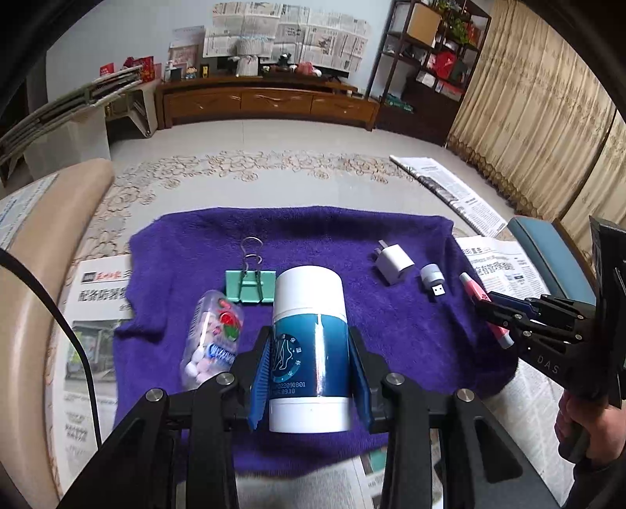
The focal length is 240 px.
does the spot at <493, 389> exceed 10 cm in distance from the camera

yes

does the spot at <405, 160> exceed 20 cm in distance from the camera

yes

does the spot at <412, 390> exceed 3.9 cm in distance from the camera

yes

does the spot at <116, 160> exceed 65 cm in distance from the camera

yes

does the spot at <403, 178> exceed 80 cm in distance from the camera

no

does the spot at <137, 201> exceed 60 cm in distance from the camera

no

